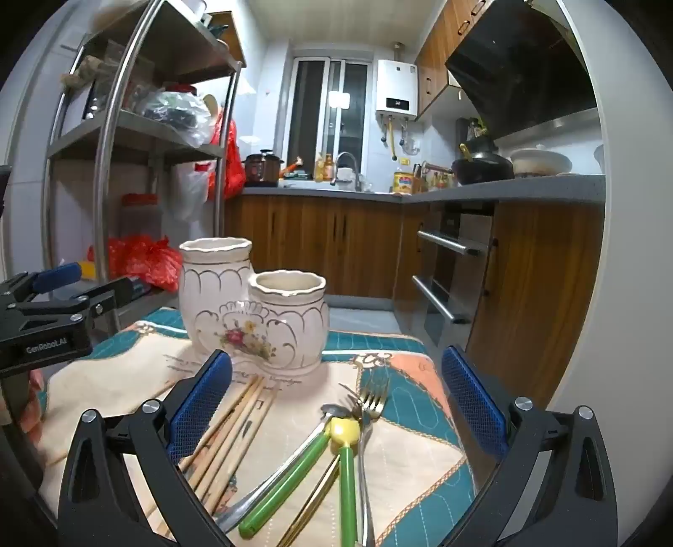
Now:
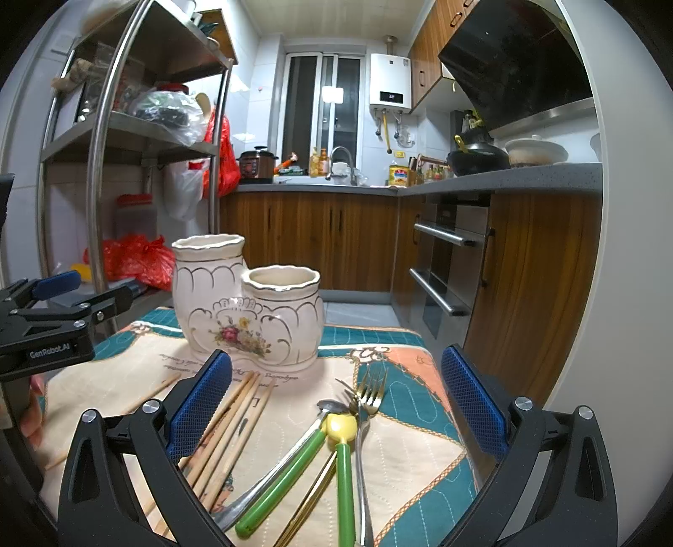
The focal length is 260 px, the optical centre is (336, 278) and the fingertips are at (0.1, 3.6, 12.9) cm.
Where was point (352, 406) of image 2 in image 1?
[355, 410]
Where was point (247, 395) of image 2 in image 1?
[251, 398]
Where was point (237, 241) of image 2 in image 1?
[245, 245]
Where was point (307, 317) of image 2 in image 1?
[312, 322]
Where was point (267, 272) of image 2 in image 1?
[274, 276]
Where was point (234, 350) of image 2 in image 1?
[239, 353]
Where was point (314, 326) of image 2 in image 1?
[319, 331]
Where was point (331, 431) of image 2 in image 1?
[334, 434]
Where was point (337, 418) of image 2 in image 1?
[340, 421]
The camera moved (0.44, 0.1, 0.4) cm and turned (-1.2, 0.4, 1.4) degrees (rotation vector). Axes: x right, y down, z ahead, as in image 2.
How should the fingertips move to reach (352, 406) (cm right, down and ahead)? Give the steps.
Same point in image 1: (355, 410)
Lens distortion: small
With the camera's turn undone = (355, 410) rotated by (1.2, -0.4, -1.4) degrees = (356, 403)
Disparity in x = 356 - 352 = 4 px, too small to triangulate
Estimated depth ≈ 21.6 cm
Right of the camera ≈ 1.4 cm
Down from the camera ≈ 11.7 cm
From the fingertips = (right, down, depth) - fingertips = (1.4, 11.7, 21.6) - (0.1, 3.6, 12.9) = (1.3, 8.1, 8.7) cm
Is that point where the fingertips would close? no
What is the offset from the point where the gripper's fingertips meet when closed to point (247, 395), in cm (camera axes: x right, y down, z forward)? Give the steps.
Same point in image 1: (251, 398)
Lens distortion: too large to triangulate
Estimated depth ≈ 21.7 cm
Right of the camera ≈ -8.4 cm
Down from the camera ≈ 11.1 cm
From the fingertips = (right, down, depth) - fingertips = (-8.4, 11.1, 21.7) - (0.1, 3.6, 12.9) = (-8.5, 7.5, 8.8) cm
Is that point where the fingertips would close? no
